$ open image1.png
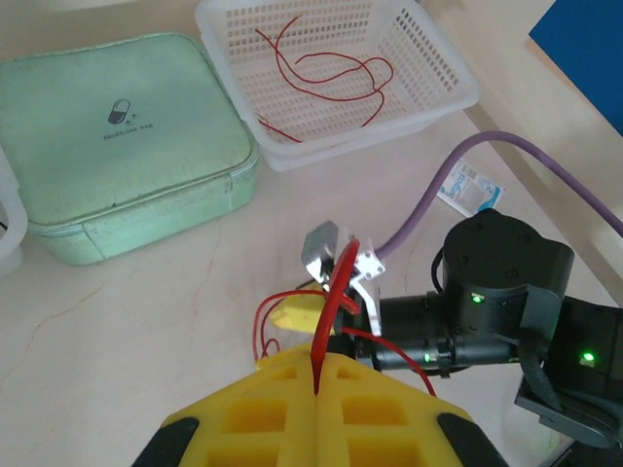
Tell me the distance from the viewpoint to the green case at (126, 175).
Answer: 39 centimeters
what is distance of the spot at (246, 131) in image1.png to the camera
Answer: 44 centimeters
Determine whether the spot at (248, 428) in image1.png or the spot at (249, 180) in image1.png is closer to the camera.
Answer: the spot at (248, 428) in image1.png
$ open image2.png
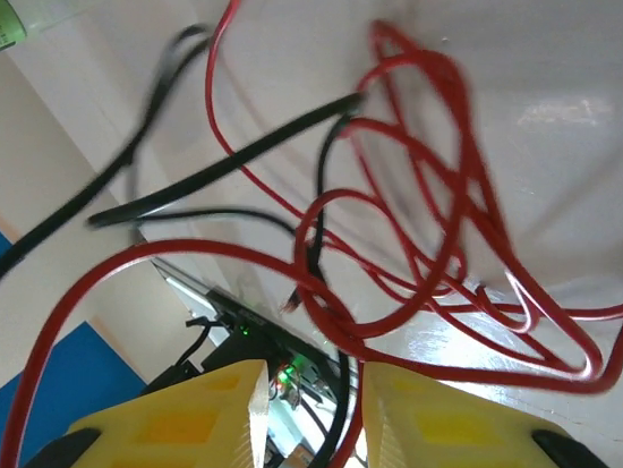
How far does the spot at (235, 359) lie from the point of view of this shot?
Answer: 41 centimeters
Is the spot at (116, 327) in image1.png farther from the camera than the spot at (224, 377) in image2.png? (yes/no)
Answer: yes
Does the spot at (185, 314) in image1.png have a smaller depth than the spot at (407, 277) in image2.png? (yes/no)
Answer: no
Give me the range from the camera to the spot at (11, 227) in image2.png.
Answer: 56 centimeters
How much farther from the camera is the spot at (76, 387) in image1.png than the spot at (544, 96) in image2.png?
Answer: 28 centimeters
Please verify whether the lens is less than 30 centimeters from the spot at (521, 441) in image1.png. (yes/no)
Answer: no
